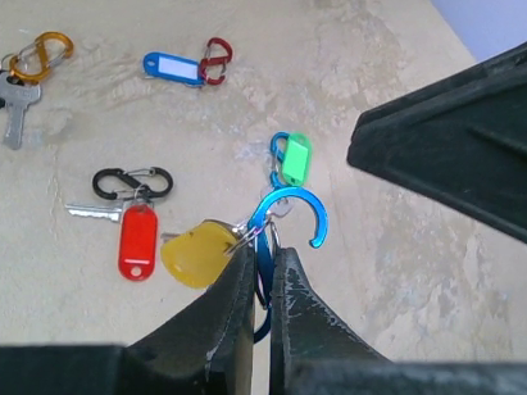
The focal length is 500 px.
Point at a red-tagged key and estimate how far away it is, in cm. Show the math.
Pixel: (139, 230)
Opposite edges: (135, 281), (140, 204)
Size in pixels = sqrt((140 - 135)^2 + (281 - 204)^2) = 77 px
Physical size ≈ 4.9 cm
Distance = focal length * physical size / size in pixels = 500 * 4.9 / 77 = 31.8 cm
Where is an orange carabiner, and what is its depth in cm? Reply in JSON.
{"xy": [36, 49], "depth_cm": 33.5}
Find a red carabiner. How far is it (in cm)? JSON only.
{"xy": [225, 59], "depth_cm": 40.5}
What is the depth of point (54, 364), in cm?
3.2
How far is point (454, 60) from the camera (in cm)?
57.8
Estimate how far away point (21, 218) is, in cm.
28.8
